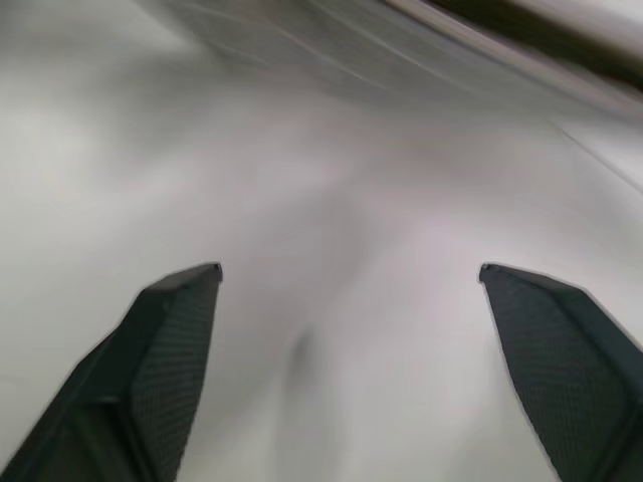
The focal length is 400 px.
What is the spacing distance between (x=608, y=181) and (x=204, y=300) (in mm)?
247

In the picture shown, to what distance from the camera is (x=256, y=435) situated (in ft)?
0.44

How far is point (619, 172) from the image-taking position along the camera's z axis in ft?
0.77

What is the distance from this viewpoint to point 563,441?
0.07 meters

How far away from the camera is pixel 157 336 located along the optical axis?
0.06 m

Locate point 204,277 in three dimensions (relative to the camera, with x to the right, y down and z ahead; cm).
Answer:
(-2.6, 0.8, 9.1)

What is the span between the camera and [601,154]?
0.24 meters

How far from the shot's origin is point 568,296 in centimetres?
7.2

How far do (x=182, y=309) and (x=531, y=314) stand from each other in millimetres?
68

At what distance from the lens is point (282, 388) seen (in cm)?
14.4

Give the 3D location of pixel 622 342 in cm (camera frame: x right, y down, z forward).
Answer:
(4.8, 1.6, 6.2)

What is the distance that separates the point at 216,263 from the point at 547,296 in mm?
74

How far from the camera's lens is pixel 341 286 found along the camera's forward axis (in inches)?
6.44

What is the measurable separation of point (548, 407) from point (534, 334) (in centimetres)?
1.3

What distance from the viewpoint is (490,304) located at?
0.10 m

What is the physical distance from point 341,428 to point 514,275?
8.7cm

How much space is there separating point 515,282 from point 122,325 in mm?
79

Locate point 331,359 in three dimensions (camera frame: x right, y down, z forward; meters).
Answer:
(0.006, 0.046, 0.152)
